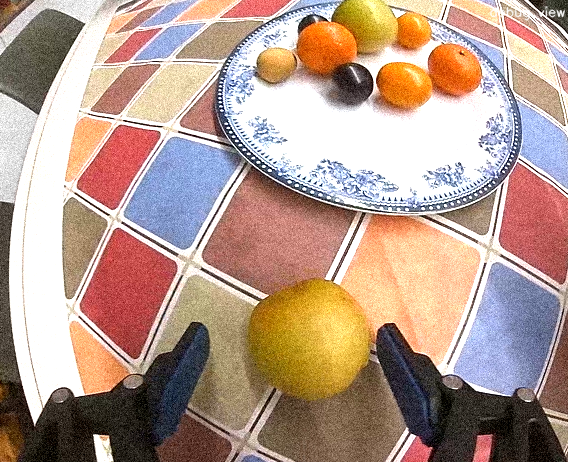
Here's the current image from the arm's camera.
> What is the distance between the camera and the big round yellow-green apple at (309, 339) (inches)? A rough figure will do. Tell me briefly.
Looks like 3 inches.
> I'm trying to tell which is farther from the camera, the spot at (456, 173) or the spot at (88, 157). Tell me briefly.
Farther: the spot at (88, 157)
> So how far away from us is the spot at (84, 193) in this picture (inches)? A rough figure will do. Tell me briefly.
Depth: 7 inches.
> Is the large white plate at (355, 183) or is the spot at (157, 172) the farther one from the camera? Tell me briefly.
Looks like the spot at (157, 172).
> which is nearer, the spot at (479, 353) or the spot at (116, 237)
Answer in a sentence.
The spot at (479, 353) is closer to the camera.
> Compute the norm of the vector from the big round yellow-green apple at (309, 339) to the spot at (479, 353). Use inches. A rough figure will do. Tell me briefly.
Around 4 inches, point to point.
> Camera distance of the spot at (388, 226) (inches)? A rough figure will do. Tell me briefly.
Maybe 5 inches.
